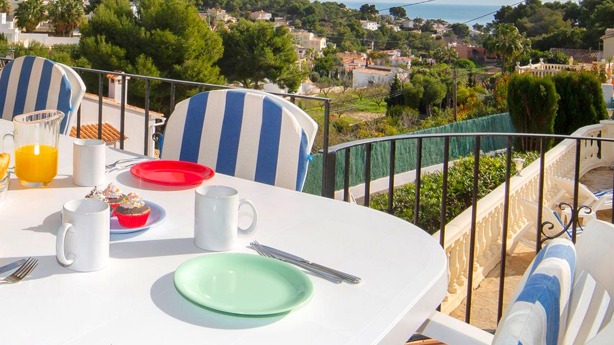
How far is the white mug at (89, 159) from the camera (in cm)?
131.2
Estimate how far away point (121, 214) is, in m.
1.089
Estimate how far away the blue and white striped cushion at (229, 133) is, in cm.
169.9
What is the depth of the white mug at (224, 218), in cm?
101.8
